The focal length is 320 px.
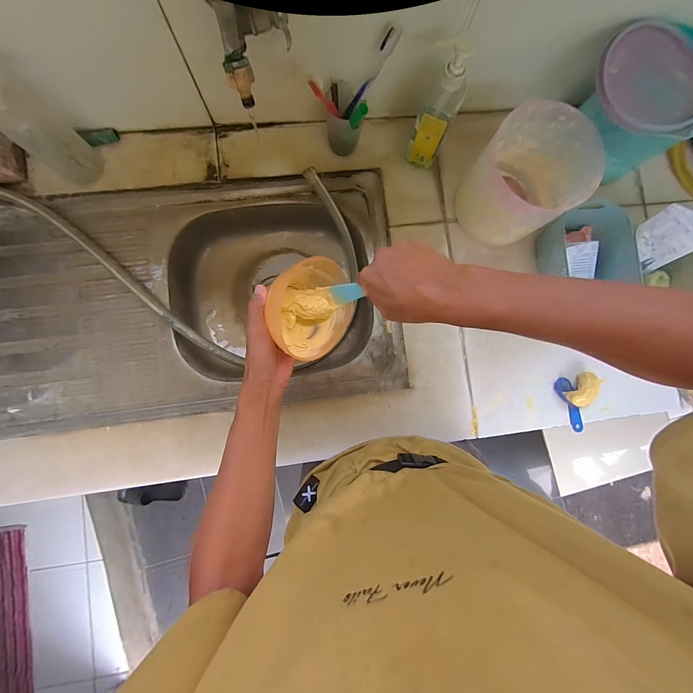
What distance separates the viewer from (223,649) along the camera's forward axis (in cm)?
23.7

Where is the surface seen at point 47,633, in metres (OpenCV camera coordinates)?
(-1.017, 0.977, 1.080)

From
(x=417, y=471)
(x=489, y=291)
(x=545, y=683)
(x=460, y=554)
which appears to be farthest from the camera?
(x=417, y=471)

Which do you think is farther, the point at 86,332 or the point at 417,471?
the point at 86,332

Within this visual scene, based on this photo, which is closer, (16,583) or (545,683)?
(545,683)

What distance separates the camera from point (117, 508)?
1.225m

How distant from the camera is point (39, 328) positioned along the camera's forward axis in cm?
52.4

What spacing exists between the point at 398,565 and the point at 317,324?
29.4cm

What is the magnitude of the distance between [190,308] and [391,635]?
588 millimetres

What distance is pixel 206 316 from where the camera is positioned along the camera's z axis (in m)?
0.642

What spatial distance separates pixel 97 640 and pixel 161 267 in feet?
4.523

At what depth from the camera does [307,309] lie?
0.420 m

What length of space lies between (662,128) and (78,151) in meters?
0.859

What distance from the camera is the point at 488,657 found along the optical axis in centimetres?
16.1

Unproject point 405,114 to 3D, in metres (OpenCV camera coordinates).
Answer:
(0.108, -0.427, 0.583)

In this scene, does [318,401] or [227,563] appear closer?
[227,563]

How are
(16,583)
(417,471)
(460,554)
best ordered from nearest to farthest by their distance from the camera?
(460,554)
(417,471)
(16,583)

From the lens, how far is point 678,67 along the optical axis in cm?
45.3

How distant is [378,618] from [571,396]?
0.521m

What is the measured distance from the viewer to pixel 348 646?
0.619ft

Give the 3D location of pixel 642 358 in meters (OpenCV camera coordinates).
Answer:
(0.225, 0.009, 0.241)

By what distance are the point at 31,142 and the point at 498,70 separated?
2.393ft

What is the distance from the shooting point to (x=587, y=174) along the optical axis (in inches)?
18.50
